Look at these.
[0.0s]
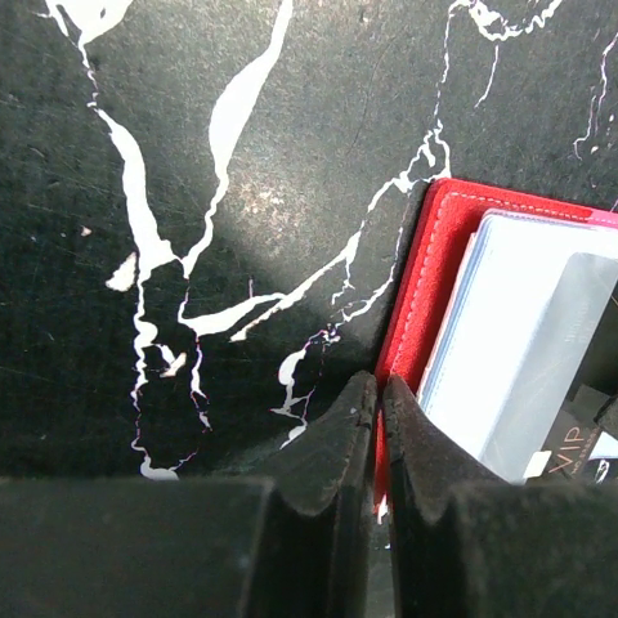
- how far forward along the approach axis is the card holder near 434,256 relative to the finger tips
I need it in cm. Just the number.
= 1.7
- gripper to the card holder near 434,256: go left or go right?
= right
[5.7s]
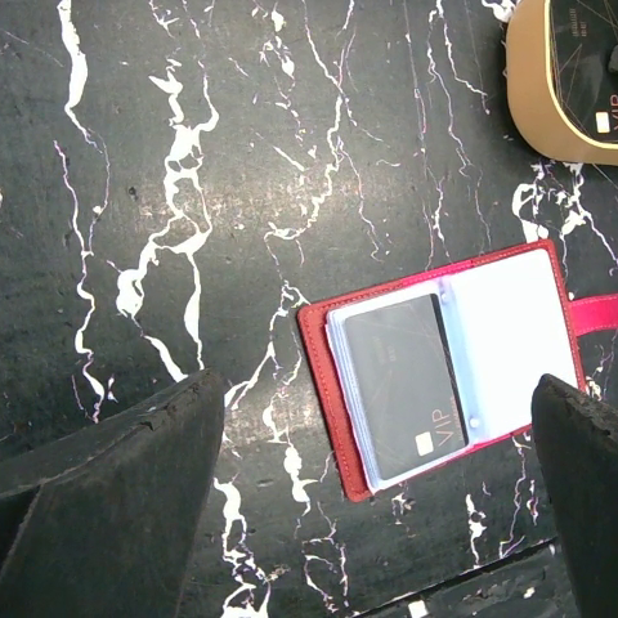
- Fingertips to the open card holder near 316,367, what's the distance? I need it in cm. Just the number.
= 12.8
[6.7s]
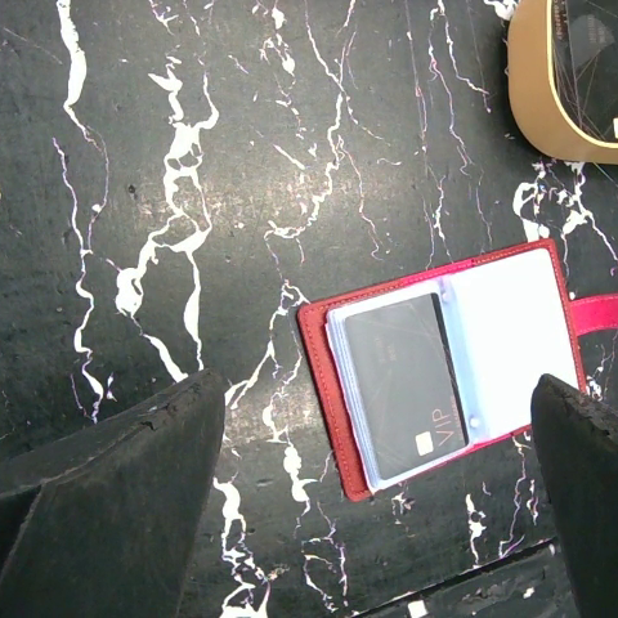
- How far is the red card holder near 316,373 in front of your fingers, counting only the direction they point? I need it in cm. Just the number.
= 7.0
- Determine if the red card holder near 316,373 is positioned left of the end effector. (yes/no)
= yes
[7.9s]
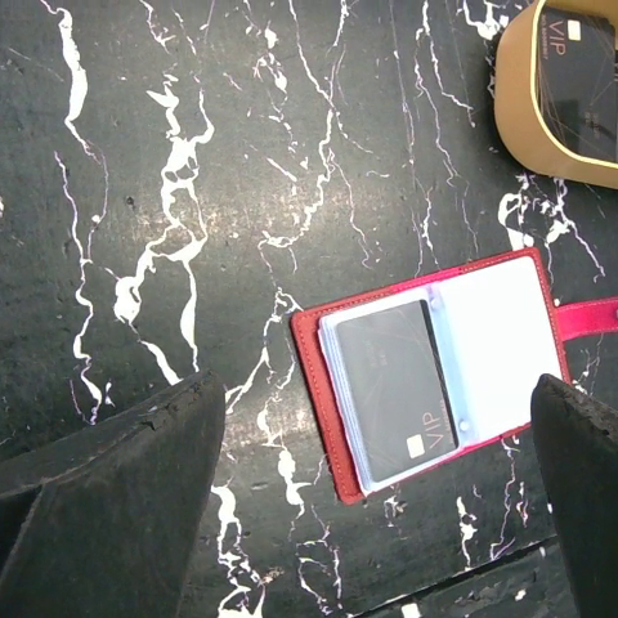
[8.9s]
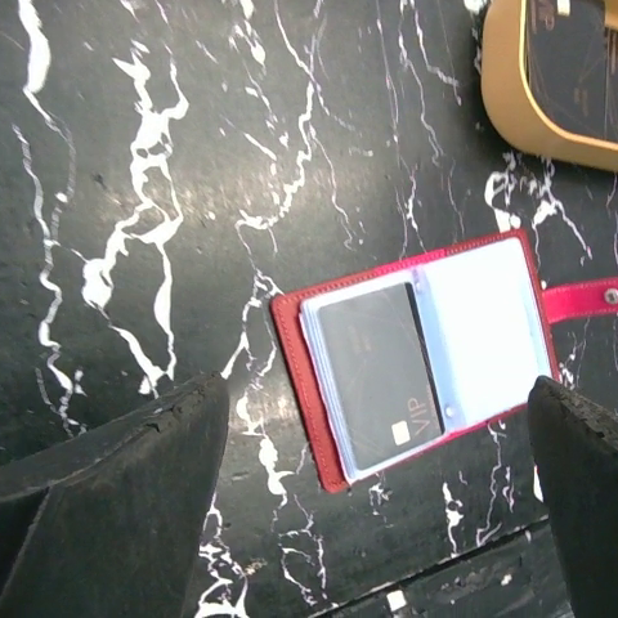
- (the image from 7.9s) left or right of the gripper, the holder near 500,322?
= right
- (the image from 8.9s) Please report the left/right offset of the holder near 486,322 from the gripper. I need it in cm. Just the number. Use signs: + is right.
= 5.9
